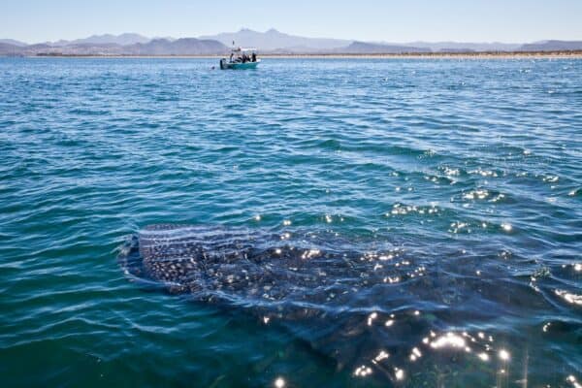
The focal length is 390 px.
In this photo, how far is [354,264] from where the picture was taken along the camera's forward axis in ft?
24.2

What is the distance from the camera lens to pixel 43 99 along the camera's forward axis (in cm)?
3172

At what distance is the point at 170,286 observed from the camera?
23.1 ft

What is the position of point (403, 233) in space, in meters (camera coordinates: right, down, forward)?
(2.50, 0.88, 8.82)

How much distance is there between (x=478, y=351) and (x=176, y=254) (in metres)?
5.61

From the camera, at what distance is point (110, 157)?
15609 mm

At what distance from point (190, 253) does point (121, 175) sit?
695 centimetres

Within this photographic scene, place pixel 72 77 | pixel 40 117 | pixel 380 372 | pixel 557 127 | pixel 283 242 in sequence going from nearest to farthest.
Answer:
pixel 380 372, pixel 283 242, pixel 557 127, pixel 40 117, pixel 72 77

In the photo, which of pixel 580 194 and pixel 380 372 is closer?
pixel 380 372

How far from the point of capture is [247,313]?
620 centimetres

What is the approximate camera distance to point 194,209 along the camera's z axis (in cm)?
1068

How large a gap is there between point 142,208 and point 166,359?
6.17m

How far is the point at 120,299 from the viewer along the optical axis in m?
6.80

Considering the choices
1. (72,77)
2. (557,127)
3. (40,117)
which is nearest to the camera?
(557,127)

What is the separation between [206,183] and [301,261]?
6037mm

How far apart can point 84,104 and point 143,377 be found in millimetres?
29167

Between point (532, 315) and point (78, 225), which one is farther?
point (78, 225)

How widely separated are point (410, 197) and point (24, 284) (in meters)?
9.13

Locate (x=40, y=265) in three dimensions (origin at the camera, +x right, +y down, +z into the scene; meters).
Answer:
(-5.06, 1.44, 7.97)

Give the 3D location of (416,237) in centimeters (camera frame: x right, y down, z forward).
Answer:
(272, 94, 856)

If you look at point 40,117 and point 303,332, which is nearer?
point 303,332

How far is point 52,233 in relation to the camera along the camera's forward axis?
941 cm

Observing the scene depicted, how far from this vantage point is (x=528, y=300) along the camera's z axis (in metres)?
6.27
